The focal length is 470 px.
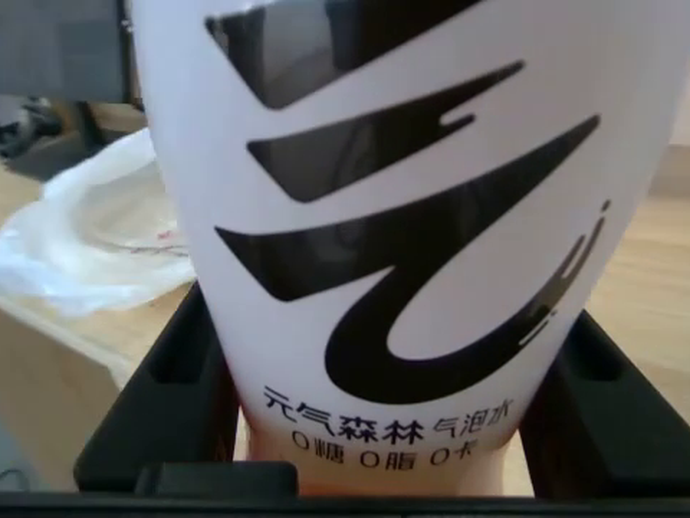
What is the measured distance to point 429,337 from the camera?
0.201 ft

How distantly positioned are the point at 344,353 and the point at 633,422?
46mm

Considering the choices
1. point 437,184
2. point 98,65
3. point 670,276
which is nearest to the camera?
point 437,184

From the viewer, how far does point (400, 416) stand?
0.07 m

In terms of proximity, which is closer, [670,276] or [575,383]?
[575,383]

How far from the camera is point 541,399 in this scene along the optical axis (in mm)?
86

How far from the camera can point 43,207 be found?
1.371 ft

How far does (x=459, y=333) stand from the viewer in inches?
2.42

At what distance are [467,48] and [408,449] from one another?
0.191ft

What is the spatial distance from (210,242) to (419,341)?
0.100ft

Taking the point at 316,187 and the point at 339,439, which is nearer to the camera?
the point at 316,187

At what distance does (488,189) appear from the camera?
2.00 inches

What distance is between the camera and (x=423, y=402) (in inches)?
2.68

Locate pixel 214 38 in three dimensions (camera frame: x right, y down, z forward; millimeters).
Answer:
(-13, -22, 46)

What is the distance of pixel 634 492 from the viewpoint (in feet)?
0.21

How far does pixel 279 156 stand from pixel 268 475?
41 mm

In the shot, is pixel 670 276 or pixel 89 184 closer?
pixel 670 276

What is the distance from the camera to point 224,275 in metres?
0.06

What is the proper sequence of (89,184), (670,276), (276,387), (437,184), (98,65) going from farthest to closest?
1. (98,65)
2. (89,184)
3. (670,276)
4. (276,387)
5. (437,184)

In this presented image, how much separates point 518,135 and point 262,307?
38 millimetres

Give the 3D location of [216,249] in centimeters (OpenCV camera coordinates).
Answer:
(-1.7, -0.1, 6.2)

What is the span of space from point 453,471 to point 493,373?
2.3 cm

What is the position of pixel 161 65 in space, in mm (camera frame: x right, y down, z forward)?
(-21, -22, 52)
